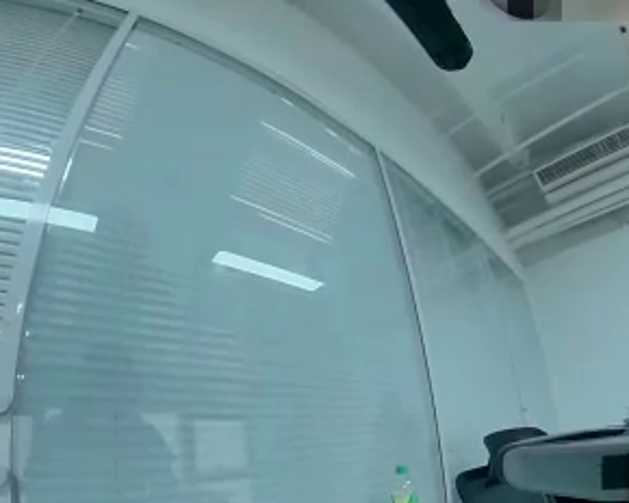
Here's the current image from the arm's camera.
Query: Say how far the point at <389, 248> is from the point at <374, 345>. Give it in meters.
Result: Estimated: 0.446 meters.
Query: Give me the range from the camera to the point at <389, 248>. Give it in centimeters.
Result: The depth is 122.8 centimeters.
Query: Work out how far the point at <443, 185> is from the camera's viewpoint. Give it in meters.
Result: Roughly 2.101 meters from the viewpoint.
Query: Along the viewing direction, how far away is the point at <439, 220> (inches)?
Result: Around 71.1 inches.
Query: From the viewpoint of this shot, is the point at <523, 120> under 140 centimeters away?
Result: No
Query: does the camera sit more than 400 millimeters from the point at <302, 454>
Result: Yes
